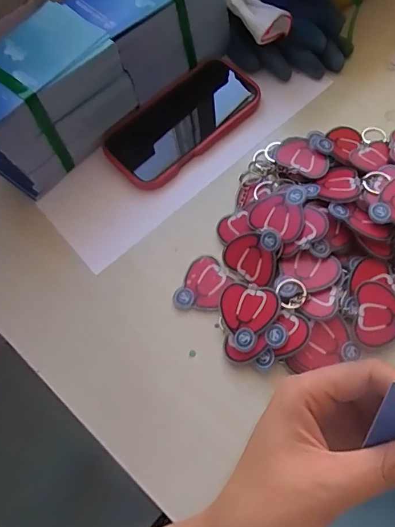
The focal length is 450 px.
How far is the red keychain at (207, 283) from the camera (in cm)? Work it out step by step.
Endpoints: (215, 258), (181, 310)
Real size ≈ 5.3 cm
Size in pixels = √((215 − 181)² + (310 − 258)²) = 62 px
Depth = focal length × real size ÷ size in pixels = 450 × 5.3 ÷ 62 = 38.5 cm
